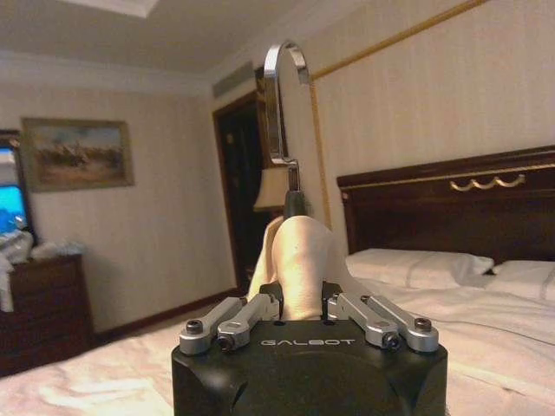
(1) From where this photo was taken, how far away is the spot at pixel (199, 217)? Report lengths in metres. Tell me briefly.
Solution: The spot at pixel (199, 217) sits about 3.79 meters away.
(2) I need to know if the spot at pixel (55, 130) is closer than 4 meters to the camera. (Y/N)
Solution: Y.
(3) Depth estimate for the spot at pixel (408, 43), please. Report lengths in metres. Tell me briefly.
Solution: Approximately 2.04 meters.
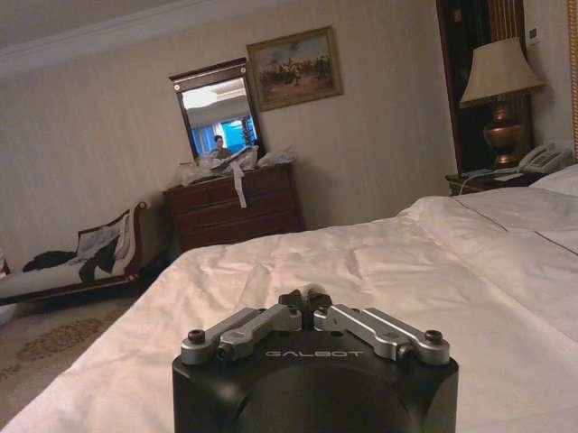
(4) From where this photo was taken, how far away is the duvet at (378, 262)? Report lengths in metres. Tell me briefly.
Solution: The duvet at (378, 262) sits about 1.11 meters away.
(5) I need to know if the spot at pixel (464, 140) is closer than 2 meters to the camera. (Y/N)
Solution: N.
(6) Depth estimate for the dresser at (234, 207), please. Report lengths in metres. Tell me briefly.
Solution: Approximately 3.15 meters.
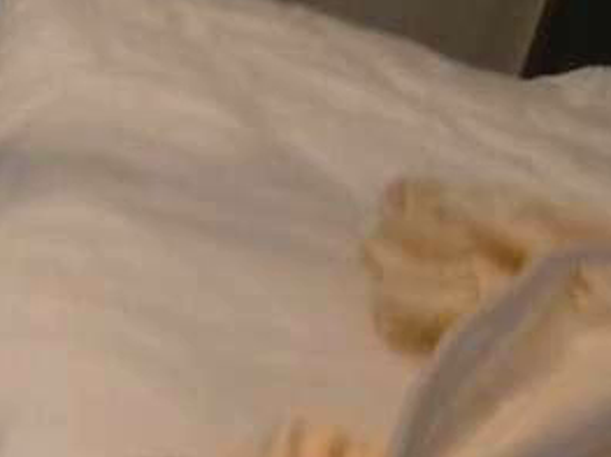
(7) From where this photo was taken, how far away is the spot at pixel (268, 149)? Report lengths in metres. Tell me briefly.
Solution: The spot at pixel (268, 149) sits about 0.70 meters away.
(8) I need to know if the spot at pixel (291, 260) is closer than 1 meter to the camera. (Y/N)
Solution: Y.
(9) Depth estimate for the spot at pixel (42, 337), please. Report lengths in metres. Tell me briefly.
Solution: Approximately 0.36 meters.
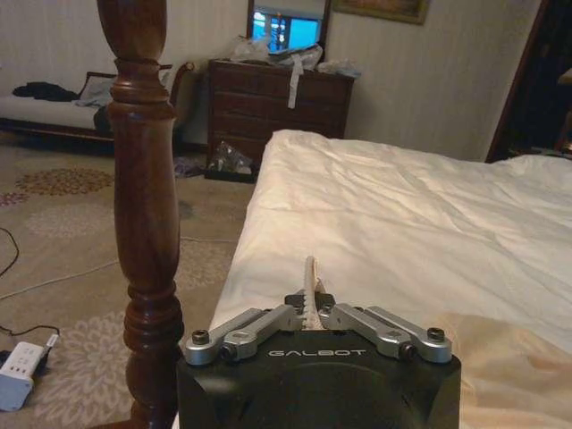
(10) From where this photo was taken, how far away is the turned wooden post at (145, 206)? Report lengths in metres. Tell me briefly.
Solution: The turned wooden post at (145, 206) sits about 0.52 meters away.
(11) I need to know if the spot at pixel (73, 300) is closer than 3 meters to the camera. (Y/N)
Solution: Y.
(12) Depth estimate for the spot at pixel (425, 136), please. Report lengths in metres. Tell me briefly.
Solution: Approximately 3.55 meters.
